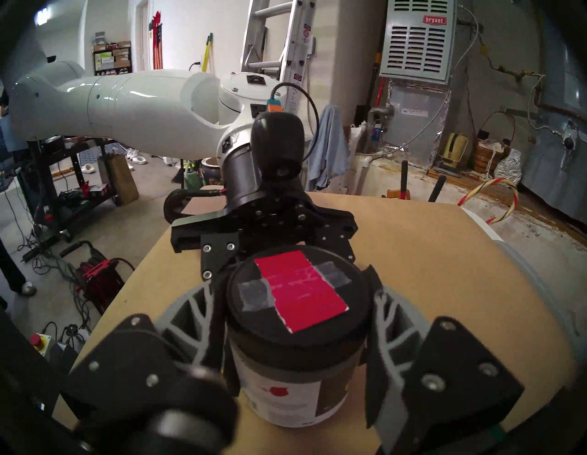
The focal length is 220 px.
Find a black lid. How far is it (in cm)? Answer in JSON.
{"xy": [314, 348], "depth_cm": 7.5}
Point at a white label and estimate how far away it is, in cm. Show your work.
Pixel: (416, 112)
Edges: (401, 111), (428, 114)
Size in pixels = √((428 − 401)² + (114 − 111)²) = 27 px
Actual size ≈ 15.1 cm
Distance = focal length × actual size ÷ size in pixels = 220 × 15.1 ÷ 27 = 123.0 cm
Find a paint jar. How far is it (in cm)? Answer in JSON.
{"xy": [294, 373], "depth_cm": 8.1}
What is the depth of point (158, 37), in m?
2.355
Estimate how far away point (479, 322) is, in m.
0.177
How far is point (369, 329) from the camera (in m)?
0.088
